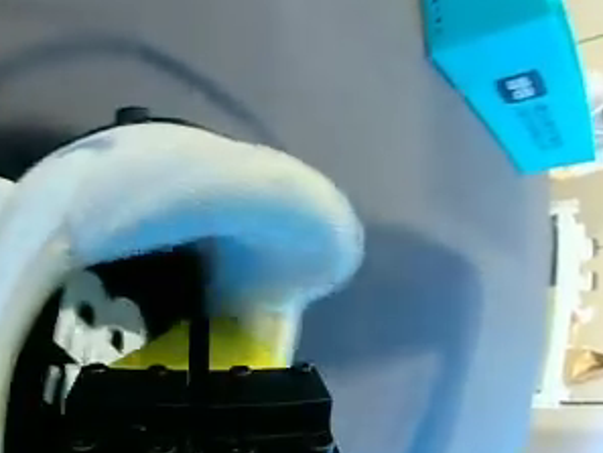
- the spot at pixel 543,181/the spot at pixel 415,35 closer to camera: the spot at pixel 415,35
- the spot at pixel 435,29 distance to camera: 384 mm
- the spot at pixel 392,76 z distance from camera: 333 mm
